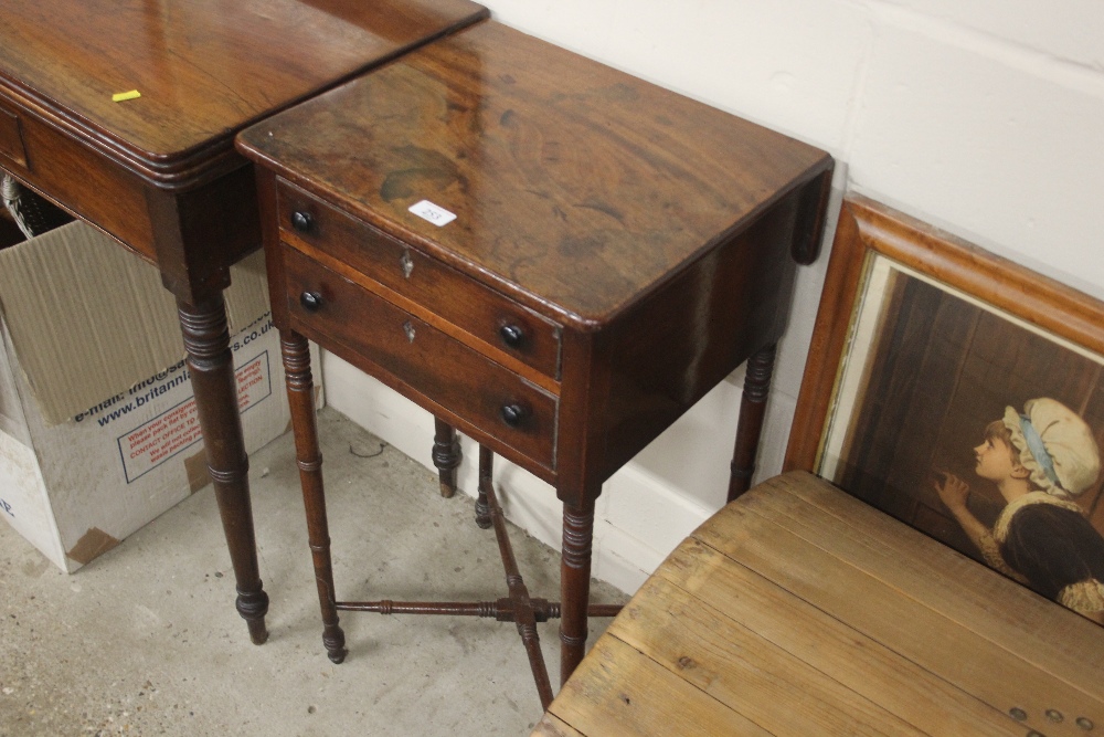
Looking through the camera, the drawer front at (422, 280) is about 1.77 m away.
The physical width of the tapered wooden leg at (226, 450) comes out to 0.04 m.
Of the mahogany side table at (530, 264) and the tapered wooden leg at (226, 450), the camera is farther from the tapered wooden leg.
A string stretched from the drawer front at (422, 280) to the tapered wooden leg at (226, 450) would measure 0.48 m.
The wooden table top at (534, 167) is at a depth of 1.83 m.
The distance from the wooden table top at (534, 167) to the mahogany side table at (530, 264) is 0.18 m.
